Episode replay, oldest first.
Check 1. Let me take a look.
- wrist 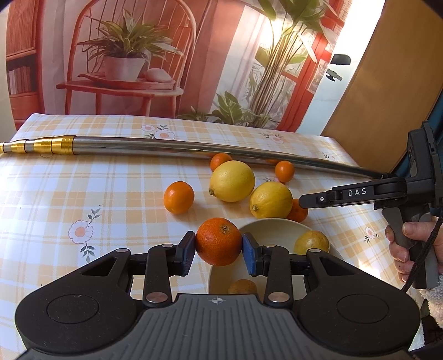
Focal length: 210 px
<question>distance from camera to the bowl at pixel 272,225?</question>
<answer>25.3 cm</answer>
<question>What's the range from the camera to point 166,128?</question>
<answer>38.7 cm</answer>
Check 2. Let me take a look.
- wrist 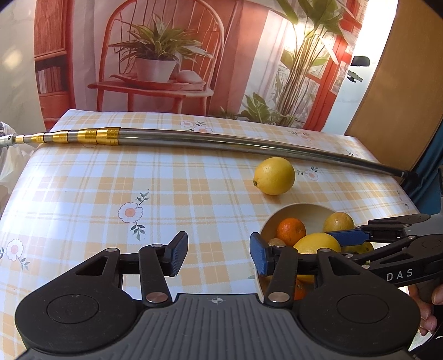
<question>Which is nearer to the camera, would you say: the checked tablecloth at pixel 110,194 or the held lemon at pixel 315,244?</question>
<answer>the held lemon</answer>
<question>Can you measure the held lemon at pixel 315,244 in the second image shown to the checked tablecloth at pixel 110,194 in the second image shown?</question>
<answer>24.9 cm</answer>
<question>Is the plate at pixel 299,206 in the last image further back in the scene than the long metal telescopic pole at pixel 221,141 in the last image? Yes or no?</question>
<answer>no</answer>
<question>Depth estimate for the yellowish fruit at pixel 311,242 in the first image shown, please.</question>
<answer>22.1 cm</answer>
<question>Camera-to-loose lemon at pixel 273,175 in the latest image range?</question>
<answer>27.7 cm</answer>
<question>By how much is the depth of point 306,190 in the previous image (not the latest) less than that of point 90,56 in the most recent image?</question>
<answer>14.2 cm</answer>
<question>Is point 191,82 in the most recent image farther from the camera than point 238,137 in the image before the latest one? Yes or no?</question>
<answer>yes</answer>
